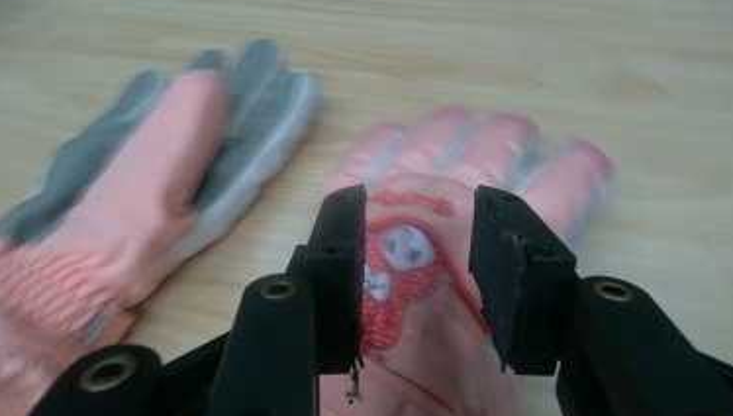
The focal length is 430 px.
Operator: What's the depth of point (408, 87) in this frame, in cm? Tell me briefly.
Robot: The range from the camera to point (408, 87) is 25.1cm.
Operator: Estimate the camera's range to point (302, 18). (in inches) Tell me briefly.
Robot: The distance between the lens and point (302, 18) is 11.7in.
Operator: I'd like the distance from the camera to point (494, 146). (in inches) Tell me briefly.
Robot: From where the picture was taken, point (494, 146) is about 7.3in away.
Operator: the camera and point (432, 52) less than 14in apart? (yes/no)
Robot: Yes
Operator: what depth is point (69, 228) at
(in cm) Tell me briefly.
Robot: Along the camera's viewing axis, point (69, 228) is 16.6cm out.
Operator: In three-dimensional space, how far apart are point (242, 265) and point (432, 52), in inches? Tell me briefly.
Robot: The distance separating point (242, 265) and point (432, 52) is roughly 6.8in.
